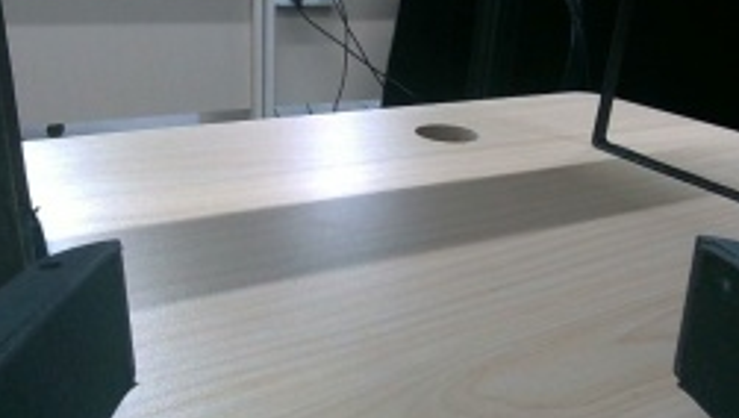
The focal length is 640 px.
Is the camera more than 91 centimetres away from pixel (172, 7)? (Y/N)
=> Y
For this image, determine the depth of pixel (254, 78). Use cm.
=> Estimated at 140 centimetres.
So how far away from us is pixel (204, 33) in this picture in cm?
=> Its depth is about 132 centimetres.
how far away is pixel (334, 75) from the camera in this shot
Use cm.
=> Close to 149 centimetres.
